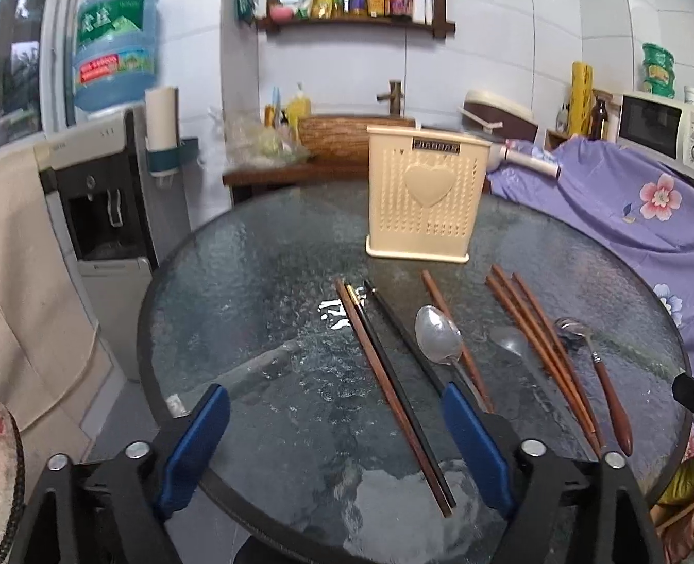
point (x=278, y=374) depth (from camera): 0.233 m.
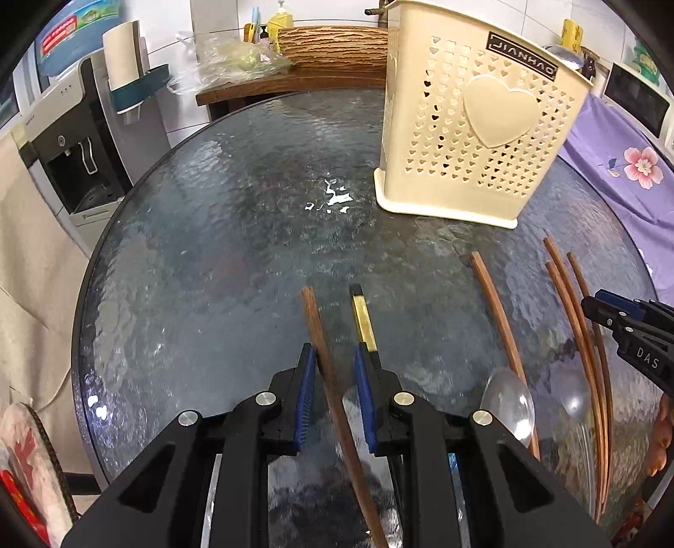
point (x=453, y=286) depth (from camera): 0.159 m.
